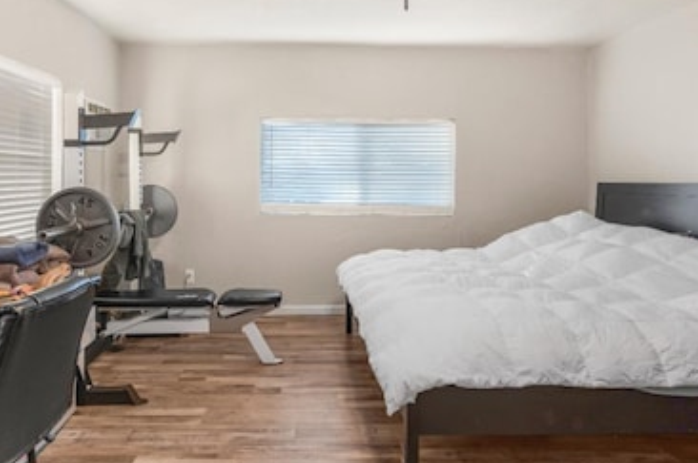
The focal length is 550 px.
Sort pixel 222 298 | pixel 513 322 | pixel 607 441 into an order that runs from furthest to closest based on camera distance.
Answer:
pixel 222 298 → pixel 607 441 → pixel 513 322

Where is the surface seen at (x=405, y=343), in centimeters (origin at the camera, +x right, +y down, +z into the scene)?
(22, 45, 236)

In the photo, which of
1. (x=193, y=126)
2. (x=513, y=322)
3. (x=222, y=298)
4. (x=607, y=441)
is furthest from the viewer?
(x=193, y=126)

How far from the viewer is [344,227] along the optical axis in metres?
4.95

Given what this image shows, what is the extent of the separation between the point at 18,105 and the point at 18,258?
45.3 inches

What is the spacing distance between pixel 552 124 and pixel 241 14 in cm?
296

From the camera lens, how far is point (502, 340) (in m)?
2.34

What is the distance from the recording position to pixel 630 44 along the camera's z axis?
14.7 ft

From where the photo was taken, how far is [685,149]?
3.93m

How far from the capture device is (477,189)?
200 inches

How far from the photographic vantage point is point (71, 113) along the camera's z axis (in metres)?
3.35

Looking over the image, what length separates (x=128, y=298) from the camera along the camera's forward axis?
3.43 meters

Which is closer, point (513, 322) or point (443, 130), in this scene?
point (513, 322)

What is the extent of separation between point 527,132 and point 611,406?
3142 mm

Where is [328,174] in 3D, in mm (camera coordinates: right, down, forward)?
(-198, -525, 4922)

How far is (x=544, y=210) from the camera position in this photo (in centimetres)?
516

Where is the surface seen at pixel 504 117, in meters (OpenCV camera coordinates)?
(1.37, -1.04, 5.04)

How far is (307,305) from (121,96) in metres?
2.47

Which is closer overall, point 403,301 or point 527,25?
point 403,301

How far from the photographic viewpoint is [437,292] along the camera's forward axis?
9.11ft

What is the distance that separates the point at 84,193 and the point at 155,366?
132cm

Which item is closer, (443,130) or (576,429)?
(576,429)

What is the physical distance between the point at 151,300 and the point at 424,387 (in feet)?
6.36
